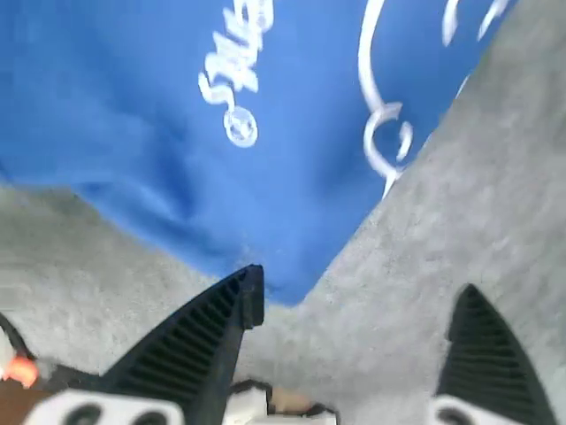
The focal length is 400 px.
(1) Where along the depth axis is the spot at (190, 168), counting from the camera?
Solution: 17.8cm
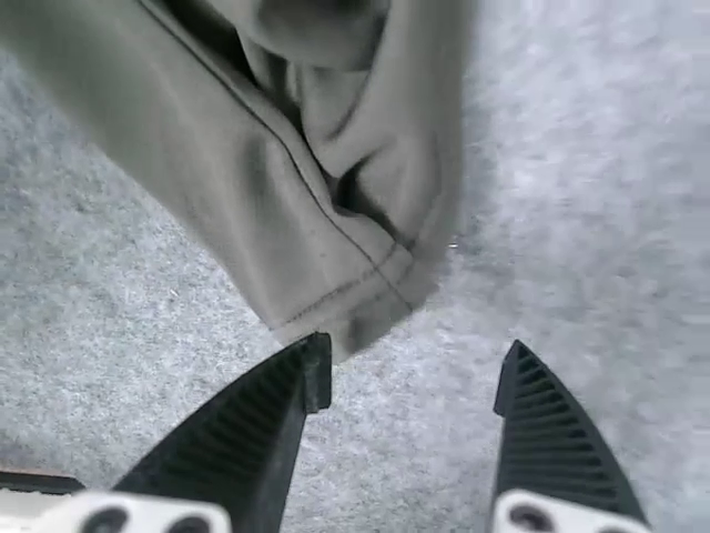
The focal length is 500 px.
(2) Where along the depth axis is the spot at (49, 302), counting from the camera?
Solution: 20.1cm
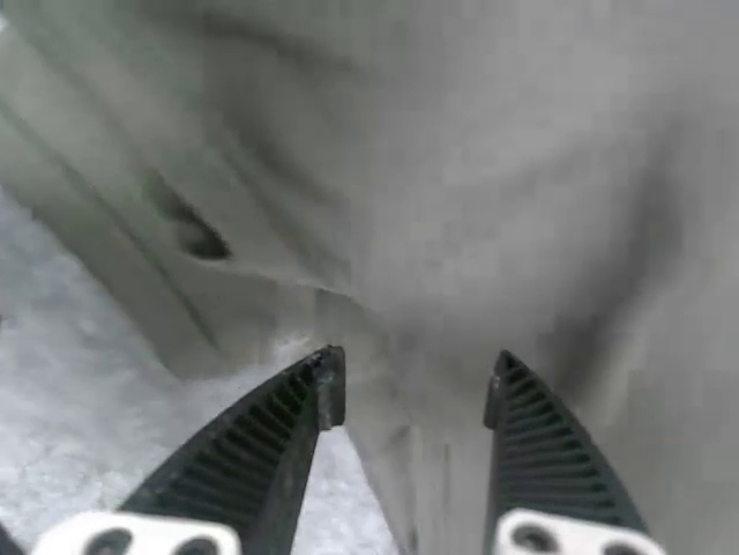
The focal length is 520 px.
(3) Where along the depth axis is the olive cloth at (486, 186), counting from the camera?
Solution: 16.9cm
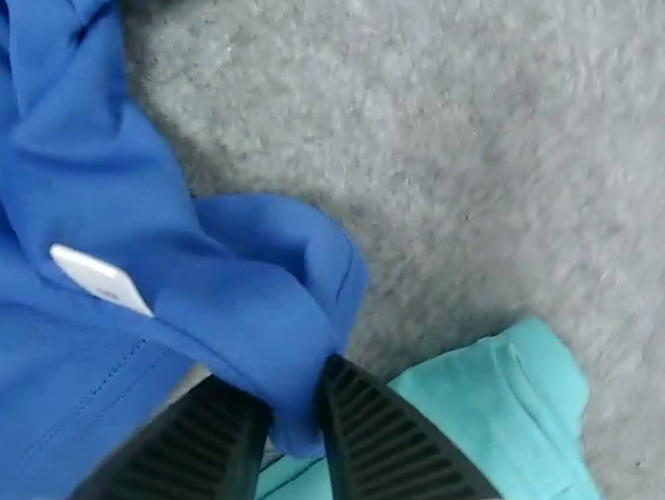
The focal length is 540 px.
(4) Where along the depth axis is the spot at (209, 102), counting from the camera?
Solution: 17.0cm
